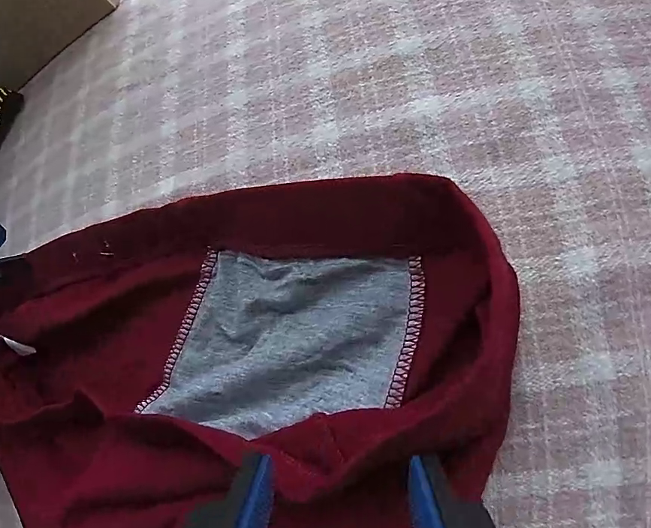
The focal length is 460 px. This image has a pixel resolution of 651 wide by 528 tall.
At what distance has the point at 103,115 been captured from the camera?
293 millimetres

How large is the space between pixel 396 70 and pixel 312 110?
0.04 metres

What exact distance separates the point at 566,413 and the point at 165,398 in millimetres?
167

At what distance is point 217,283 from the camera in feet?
0.66

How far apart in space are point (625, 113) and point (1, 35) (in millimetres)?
482

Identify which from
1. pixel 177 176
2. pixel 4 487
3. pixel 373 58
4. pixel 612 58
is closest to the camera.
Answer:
pixel 612 58

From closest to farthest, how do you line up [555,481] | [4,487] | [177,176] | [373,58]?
[555,481], [373,58], [177,176], [4,487]

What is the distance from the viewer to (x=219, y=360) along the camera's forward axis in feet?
0.62

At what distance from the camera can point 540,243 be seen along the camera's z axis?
16.2 cm

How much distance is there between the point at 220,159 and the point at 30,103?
283 mm

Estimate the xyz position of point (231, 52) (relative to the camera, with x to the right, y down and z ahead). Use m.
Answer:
(-0.055, -0.127, 0.251)

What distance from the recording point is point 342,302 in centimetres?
17.8

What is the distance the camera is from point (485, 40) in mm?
189

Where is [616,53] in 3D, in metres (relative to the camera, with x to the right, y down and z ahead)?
(0.127, -0.101, 0.163)

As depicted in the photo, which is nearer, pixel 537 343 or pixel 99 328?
pixel 537 343

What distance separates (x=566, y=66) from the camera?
0.17 metres

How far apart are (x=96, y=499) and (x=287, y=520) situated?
4.09 inches

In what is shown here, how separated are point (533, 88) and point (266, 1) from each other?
0.553 feet

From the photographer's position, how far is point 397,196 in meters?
0.17

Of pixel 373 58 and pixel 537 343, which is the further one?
pixel 373 58

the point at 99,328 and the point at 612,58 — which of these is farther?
the point at 99,328

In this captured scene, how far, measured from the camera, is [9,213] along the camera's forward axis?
0.33 metres

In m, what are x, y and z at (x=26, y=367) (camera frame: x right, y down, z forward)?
(-0.183, 0.055, 0.234)
